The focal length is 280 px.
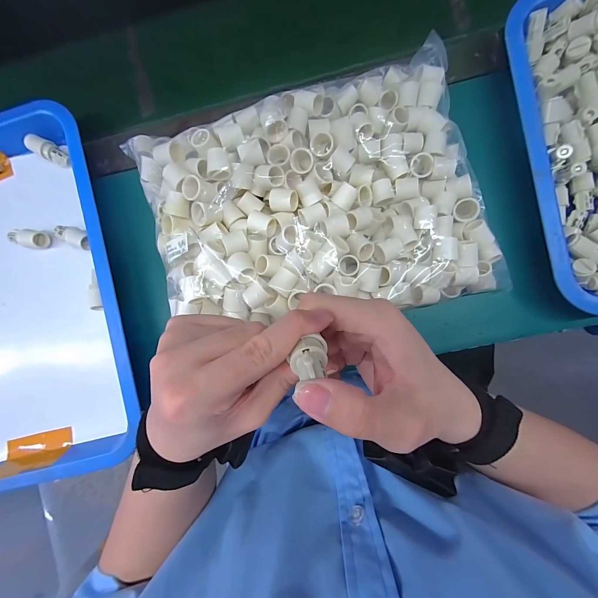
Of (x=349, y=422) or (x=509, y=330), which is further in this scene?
(x=509, y=330)

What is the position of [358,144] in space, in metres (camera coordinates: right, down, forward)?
(0.063, -0.163, 0.292)

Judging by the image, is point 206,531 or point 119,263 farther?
point 119,263

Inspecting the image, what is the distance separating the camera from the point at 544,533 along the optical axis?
0.546ft

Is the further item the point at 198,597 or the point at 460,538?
the point at 198,597

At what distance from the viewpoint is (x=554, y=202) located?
0.277 m

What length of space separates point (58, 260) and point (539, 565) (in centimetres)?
72.7

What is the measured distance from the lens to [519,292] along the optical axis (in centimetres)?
32.0

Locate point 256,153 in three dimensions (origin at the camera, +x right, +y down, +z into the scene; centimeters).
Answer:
(-4.2, -14.1, 26.9)

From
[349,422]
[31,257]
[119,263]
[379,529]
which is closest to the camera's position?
[349,422]

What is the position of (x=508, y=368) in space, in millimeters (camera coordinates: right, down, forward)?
(826, 273, 1088)

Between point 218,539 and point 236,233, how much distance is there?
26.1 cm

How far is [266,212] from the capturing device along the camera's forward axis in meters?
0.295

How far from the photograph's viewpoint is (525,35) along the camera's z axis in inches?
11.27

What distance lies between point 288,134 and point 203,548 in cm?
37.1

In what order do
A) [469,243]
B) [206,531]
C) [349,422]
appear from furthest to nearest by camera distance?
1. [469,243]
2. [206,531]
3. [349,422]

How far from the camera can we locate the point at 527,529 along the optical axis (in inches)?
6.75

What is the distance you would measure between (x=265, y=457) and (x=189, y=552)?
0.338ft

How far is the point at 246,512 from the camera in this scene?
0.233 metres

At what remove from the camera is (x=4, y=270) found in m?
0.442

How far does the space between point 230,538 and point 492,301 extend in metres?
0.343

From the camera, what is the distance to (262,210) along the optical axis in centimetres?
29.2

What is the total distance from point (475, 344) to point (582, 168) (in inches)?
7.87
